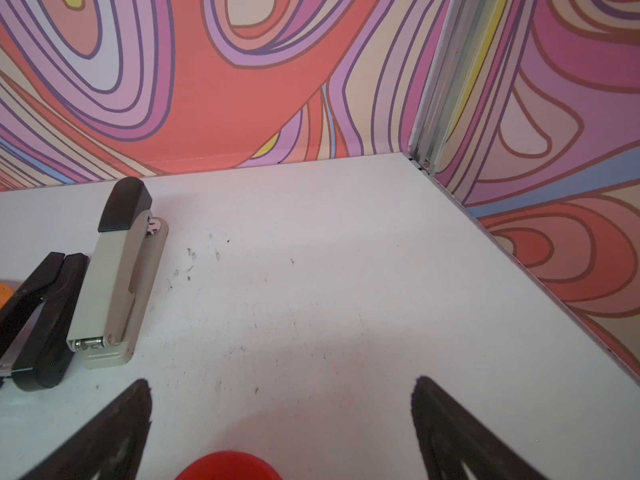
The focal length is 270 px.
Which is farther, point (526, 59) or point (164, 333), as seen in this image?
point (526, 59)

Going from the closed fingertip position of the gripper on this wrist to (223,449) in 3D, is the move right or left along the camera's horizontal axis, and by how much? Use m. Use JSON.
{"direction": "left", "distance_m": 0.044}

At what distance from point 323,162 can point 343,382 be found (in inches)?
11.42

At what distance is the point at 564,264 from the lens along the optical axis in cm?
30.5

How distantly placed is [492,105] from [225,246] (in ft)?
1.186

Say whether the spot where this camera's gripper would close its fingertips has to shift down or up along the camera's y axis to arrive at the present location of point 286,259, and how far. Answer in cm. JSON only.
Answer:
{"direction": "up", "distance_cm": 3.3}

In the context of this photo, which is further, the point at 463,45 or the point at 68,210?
the point at 463,45

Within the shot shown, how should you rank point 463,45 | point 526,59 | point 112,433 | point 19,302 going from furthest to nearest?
1. point 463,45
2. point 526,59
3. point 19,302
4. point 112,433

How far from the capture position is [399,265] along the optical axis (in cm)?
26.8

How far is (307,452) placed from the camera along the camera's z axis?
155mm

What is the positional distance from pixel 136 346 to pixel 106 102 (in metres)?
0.312

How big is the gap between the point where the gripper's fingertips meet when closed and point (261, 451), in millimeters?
88

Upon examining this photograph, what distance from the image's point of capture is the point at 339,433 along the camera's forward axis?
164 mm

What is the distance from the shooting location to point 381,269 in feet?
0.857

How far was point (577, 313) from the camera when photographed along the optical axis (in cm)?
29.9

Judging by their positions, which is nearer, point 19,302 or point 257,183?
point 19,302

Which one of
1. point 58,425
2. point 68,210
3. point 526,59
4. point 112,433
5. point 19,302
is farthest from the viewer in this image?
point 526,59

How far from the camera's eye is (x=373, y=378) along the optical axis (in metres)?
0.189

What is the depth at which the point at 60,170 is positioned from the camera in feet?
1.129

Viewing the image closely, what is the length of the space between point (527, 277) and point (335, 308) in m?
0.177

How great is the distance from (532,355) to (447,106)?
0.338m

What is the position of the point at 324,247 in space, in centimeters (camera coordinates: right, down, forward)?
(0.2, 0.6, 27.6)

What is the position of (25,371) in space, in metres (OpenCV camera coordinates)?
(-0.182, 0.076, 0.142)

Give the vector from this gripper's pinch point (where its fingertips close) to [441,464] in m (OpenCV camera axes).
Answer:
(0.048, 0.013, -0.008)

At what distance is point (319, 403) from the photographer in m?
0.174

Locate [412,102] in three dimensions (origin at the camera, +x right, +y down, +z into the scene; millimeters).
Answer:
(137, -195, 431)

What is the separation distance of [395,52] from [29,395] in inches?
19.71
